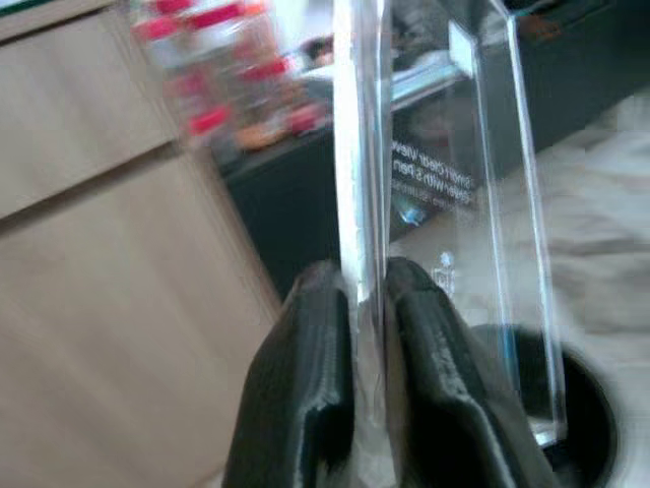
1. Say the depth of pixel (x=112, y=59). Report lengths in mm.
445 millimetres
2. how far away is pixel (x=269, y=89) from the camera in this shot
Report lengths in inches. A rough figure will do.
34 inches
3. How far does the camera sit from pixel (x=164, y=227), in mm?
548 millimetres
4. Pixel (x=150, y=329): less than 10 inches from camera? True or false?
False
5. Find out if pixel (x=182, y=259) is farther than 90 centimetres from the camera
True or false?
False
